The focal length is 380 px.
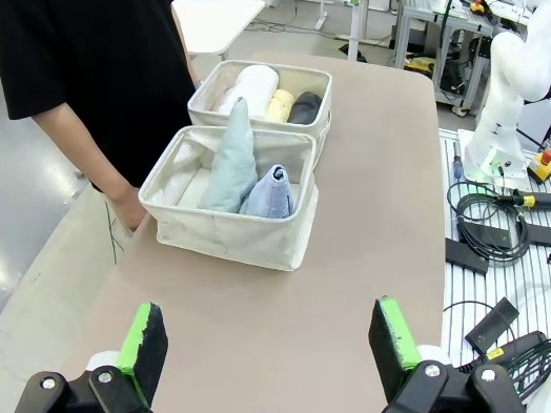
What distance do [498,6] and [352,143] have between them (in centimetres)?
191.2

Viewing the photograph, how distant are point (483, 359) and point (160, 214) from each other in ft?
2.275

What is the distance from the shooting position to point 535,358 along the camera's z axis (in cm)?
62.0

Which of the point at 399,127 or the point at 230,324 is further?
the point at 399,127

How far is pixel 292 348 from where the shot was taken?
1.880ft

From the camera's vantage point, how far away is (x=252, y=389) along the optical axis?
20.83 inches

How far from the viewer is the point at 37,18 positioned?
1.653 feet

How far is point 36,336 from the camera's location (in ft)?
4.695

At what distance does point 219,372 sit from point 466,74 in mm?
2752

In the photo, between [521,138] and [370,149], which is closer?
[370,149]

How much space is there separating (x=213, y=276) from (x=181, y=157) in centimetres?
26.1

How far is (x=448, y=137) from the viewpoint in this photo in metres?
1.139

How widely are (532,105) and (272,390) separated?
2.255 m

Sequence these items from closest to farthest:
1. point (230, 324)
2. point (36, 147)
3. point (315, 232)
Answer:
1. point (230, 324)
2. point (315, 232)
3. point (36, 147)

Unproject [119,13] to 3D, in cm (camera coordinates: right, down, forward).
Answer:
(-29.2, -36.9, 61.5)

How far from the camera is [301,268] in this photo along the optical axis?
669 millimetres

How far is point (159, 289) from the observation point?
638mm

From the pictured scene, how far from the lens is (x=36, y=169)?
7.228 feet

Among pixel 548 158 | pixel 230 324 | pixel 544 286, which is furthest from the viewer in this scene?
pixel 548 158

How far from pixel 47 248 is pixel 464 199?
75.93 inches

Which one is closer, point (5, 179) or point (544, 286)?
point (544, 286)

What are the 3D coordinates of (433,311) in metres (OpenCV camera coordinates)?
(0.276, 0.181, 0.605)

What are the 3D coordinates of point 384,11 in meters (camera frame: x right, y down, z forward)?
(1.322, -2.331, 4.021)
